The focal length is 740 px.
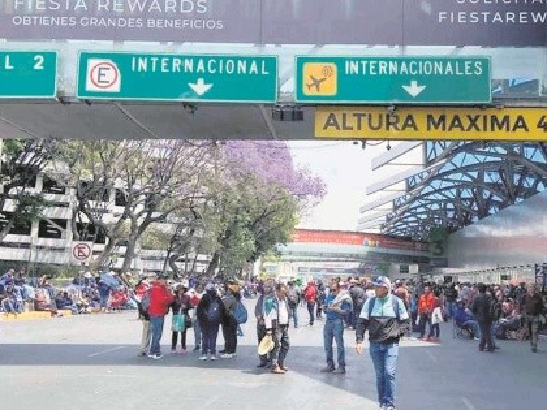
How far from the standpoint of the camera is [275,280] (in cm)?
1443

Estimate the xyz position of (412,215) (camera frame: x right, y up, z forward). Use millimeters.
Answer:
(12536, -943, 66681)

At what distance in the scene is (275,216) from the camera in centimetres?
5568

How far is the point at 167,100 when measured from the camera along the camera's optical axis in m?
12.3

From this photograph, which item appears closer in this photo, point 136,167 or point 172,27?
point 172,27

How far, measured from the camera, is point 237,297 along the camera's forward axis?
15698mm

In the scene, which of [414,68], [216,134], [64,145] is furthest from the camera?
[64,145]

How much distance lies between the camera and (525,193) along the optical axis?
141ft

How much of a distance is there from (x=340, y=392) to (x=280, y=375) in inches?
77.3

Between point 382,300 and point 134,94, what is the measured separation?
5459mm

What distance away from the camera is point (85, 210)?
3976 centimetres

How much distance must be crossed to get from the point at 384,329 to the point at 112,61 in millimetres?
6388

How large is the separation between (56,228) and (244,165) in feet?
110

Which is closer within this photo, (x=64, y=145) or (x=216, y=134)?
(x=216, y=134)

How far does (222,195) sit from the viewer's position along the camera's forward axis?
4046 centimetres

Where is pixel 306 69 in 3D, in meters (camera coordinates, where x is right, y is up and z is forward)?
(0.55, 2.23, 12.18)

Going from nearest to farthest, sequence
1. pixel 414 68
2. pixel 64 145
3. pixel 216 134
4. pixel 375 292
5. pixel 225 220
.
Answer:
pixel 375 292 < pixel 414 68 < pixel 216 134 < pixel 64 145 < pixel 225 220

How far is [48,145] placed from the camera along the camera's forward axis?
38.0 meters

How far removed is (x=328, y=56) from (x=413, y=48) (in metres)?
1.44

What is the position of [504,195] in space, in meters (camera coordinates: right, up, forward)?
(14.09, 0.56, 44.80)

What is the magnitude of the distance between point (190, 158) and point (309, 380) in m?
25.7

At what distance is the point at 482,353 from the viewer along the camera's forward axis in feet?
57.7

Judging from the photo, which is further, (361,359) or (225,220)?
(225,220)
